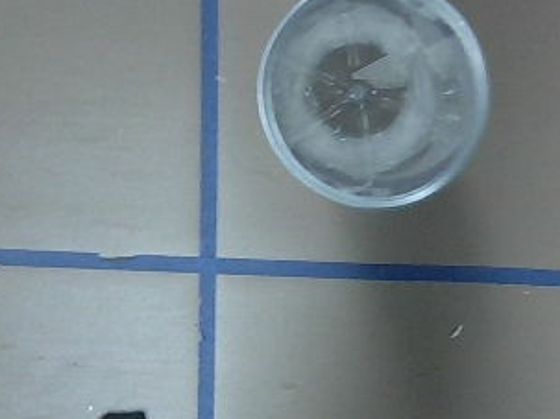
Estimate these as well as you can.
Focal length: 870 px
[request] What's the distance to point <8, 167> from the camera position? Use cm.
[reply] 51 cm
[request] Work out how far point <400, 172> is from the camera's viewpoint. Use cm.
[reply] 49 cm
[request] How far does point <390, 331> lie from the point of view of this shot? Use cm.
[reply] 51 cm
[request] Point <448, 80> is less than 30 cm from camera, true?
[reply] nope
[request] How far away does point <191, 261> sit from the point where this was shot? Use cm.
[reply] 51 cm
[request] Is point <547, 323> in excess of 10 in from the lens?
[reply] yep
